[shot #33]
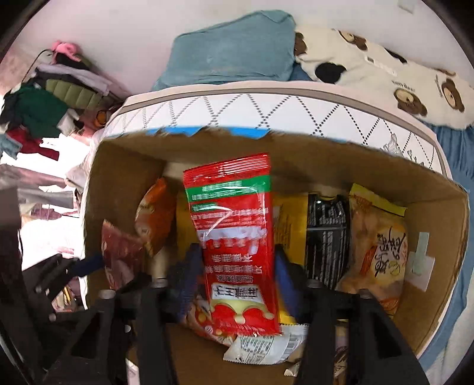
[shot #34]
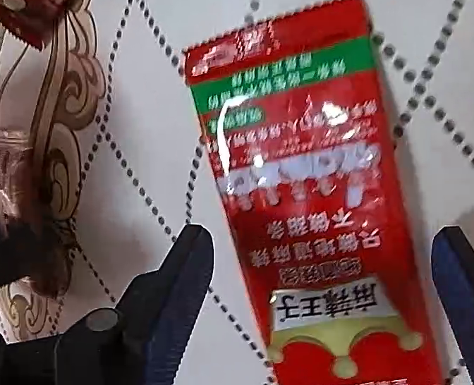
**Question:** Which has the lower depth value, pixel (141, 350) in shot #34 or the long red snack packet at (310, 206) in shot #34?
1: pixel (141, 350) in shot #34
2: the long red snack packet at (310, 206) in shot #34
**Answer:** 1

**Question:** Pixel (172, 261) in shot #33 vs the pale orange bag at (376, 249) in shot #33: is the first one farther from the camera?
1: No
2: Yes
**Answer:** 2

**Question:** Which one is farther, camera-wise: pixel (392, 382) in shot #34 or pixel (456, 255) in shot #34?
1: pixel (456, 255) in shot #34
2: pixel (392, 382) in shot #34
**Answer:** 2

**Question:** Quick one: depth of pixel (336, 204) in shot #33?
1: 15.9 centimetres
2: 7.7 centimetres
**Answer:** 1

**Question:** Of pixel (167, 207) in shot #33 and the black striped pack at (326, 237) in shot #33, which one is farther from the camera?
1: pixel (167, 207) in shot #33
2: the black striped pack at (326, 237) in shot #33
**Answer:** 1

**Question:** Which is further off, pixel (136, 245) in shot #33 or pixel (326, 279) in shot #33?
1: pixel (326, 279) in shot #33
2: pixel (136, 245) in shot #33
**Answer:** 2

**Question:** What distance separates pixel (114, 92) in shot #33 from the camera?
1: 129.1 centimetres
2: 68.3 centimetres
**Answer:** 1

